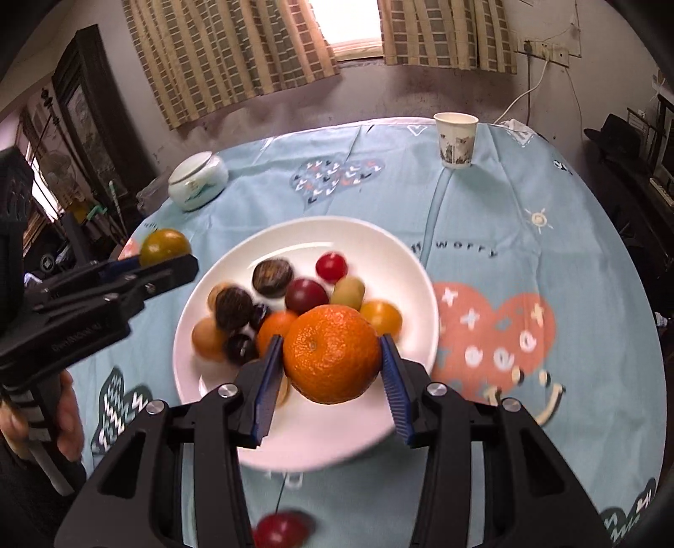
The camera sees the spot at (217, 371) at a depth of 22.8 cm.
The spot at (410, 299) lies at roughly 21.7 cm from the camera.
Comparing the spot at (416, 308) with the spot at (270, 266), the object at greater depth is the spot at (270, 266).
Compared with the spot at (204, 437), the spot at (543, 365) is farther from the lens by 10.9 cm.
